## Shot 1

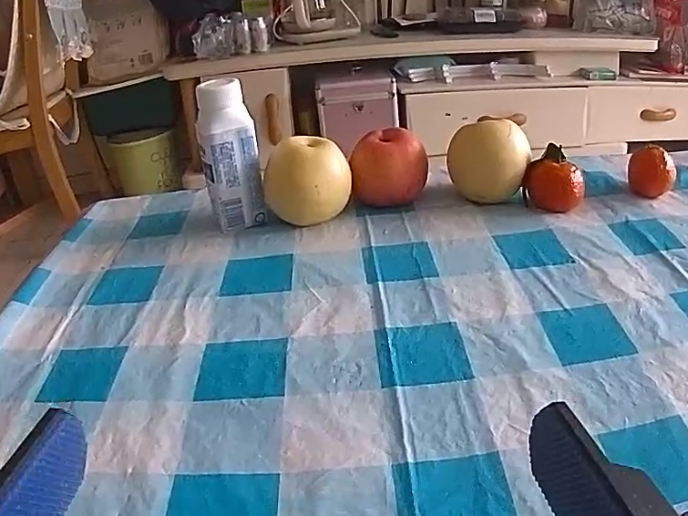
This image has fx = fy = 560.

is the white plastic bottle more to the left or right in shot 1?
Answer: Left.
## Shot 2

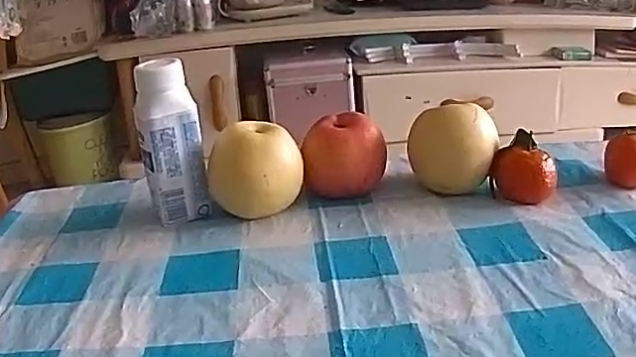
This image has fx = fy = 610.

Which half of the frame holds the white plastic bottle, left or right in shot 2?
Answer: Left.
